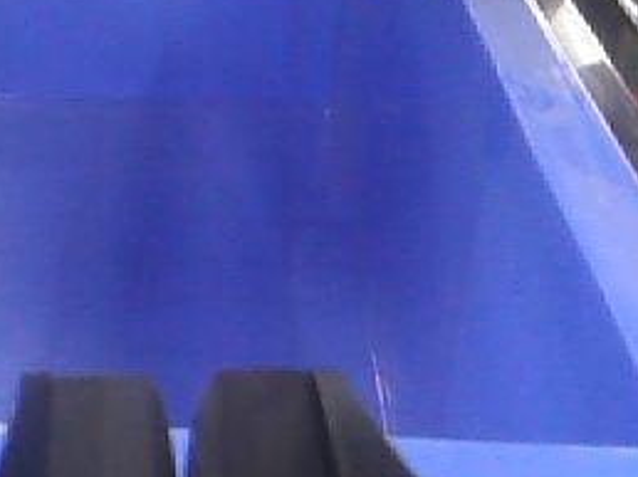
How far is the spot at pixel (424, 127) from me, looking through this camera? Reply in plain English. The range from the camera to the spot at pixel (424, 127) is 37.9 cm.
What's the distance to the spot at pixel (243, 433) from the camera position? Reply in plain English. From the lens, the spot at pixel (243, 433) is about 9.9 cm away.
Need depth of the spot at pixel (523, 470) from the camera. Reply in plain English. From where the picture was taken, the spot at pixel (523, 470) is about 17.7 cm away.
